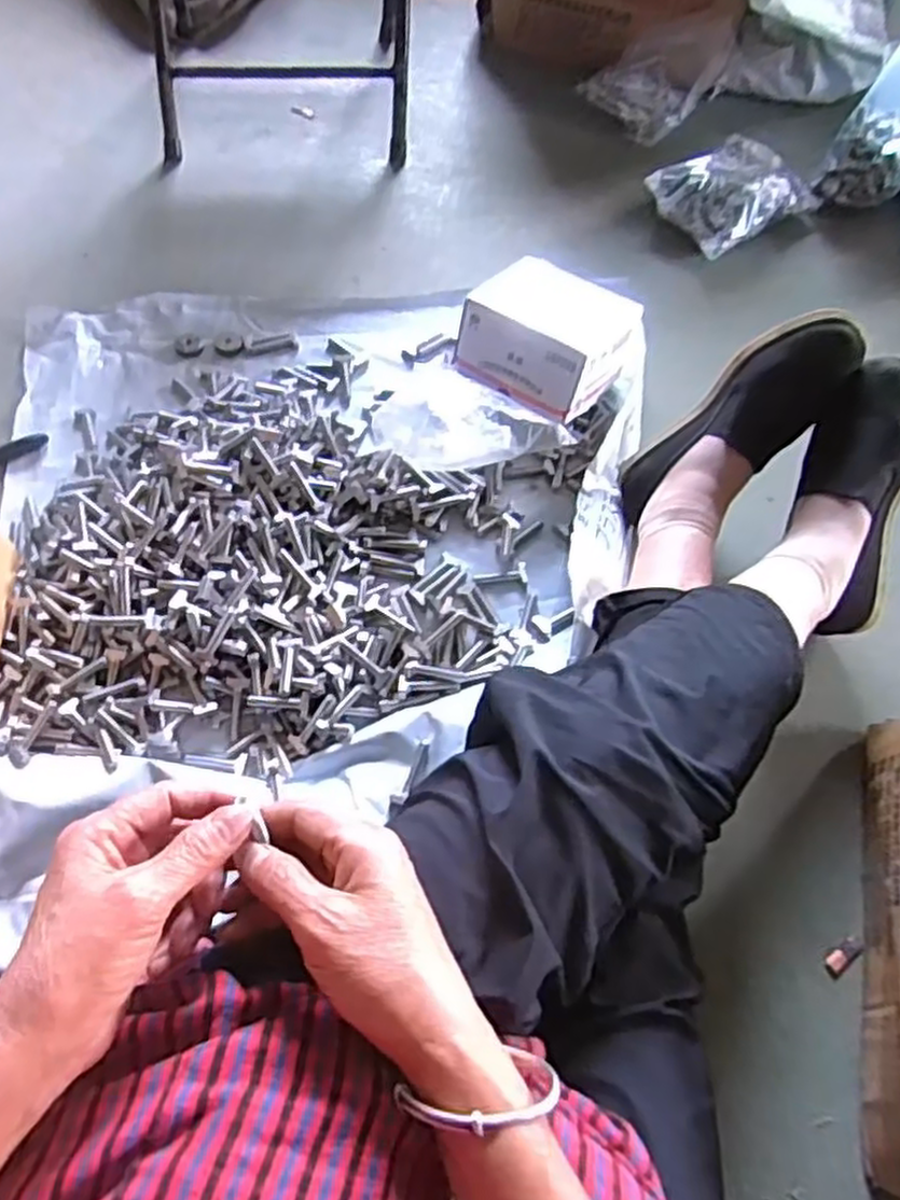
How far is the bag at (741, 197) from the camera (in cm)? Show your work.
Endpoints: (666, 222), (785, 163)
True size ≈ 16.9 cm
Apparent size = √((785 - 666)² + (222 - 163)²) = 133 px
Focal length ≈ 800 px
Distance from the camera = focal length × true size / apparent size = 800 × 16.9 / 133 = 101.7 cm
